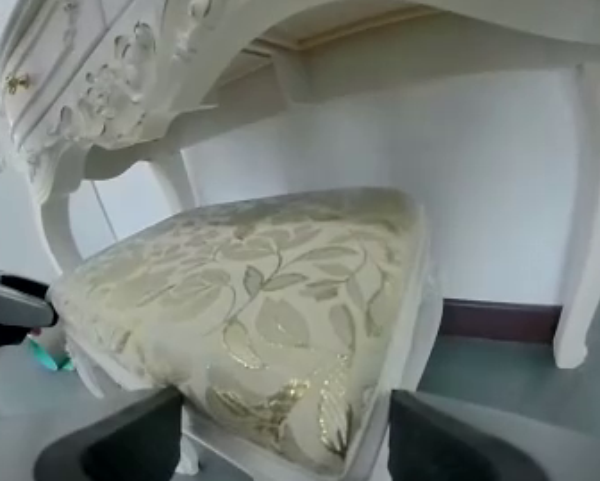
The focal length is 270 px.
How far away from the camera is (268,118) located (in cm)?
57.3

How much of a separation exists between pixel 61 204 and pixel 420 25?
735mm

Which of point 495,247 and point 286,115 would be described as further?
point 286,115

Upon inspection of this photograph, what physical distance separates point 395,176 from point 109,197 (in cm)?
113.7

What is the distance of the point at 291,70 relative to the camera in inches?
17.46

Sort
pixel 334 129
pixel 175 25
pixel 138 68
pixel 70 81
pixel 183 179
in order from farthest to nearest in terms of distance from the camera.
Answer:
pixel 183 179 → pixel 334 129 → pixel 70 81 → pixel 138 68 → pixel 175 25

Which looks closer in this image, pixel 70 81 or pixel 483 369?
pixel 70 81

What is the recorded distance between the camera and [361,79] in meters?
0.454

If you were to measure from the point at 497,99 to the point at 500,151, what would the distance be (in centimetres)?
8.6

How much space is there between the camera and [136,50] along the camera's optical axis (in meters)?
0.136

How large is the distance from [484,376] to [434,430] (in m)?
0.566

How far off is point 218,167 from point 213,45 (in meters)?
0.599

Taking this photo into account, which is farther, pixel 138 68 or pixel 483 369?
pixel 483 369

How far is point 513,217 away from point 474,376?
1.046 feet

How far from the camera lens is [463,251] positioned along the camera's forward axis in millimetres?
496

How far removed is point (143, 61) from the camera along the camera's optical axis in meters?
0.137

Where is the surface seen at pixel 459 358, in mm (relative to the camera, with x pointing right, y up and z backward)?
(348, -247, -505)

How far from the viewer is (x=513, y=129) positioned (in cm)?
37.4

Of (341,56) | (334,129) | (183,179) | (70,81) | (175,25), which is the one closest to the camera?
(175,25)

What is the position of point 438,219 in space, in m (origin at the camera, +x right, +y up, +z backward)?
(0.269, 0.045, -0.499)

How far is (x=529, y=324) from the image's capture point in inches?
18.03

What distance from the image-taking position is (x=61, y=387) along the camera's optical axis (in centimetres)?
67.3

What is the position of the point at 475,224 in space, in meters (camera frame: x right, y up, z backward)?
(0.331, 0.035, -0.465)
